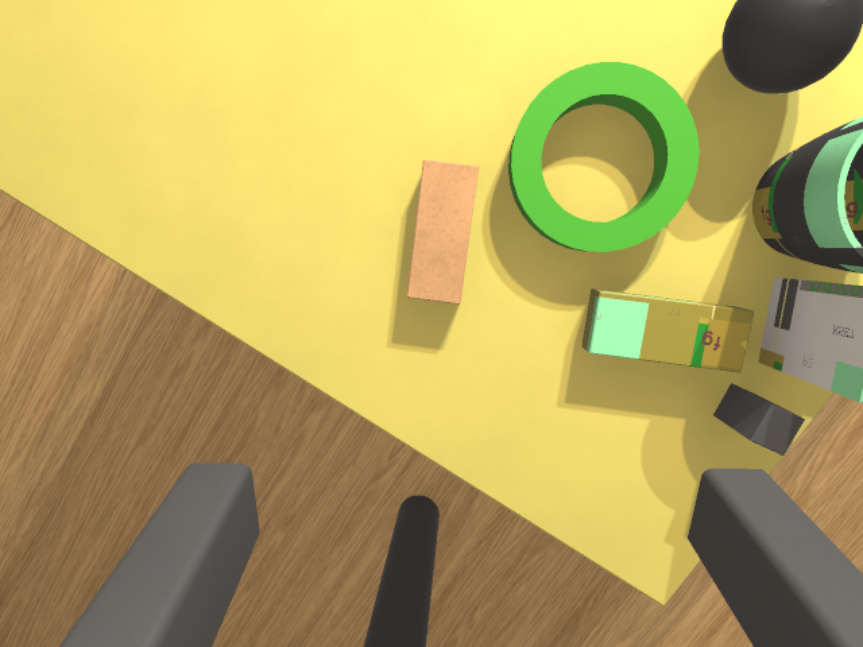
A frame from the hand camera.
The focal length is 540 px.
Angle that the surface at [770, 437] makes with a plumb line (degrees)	90 degrees
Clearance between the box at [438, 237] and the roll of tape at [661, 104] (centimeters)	2.0 centimetres
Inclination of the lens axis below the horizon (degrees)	81 degrees
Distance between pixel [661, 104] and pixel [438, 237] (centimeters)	15.5 centimetres
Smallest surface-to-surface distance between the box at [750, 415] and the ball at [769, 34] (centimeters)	18.0 centimetres
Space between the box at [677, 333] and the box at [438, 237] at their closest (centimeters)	8.6 centimetres
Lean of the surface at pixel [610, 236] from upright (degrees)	90 degrees
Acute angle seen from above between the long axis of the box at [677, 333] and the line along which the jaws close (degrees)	6 degrees
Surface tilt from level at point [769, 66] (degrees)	63 degrees
